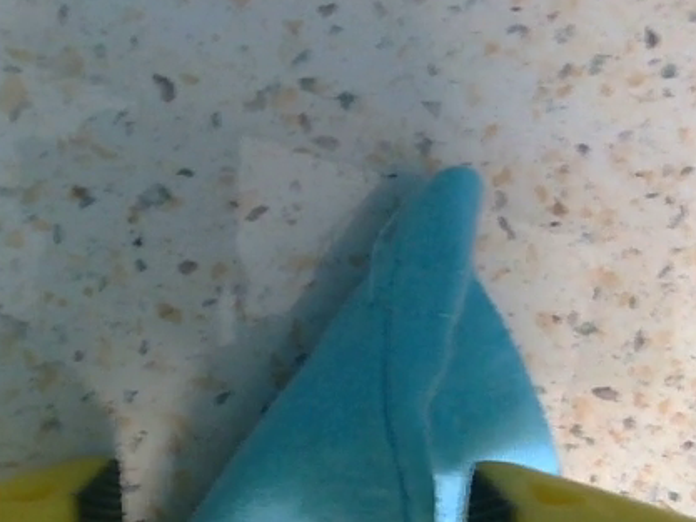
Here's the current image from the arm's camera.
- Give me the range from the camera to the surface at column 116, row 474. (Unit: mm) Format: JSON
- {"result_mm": 84}
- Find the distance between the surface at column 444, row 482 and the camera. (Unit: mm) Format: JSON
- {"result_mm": 93}
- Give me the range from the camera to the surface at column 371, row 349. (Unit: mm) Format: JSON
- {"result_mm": 90}
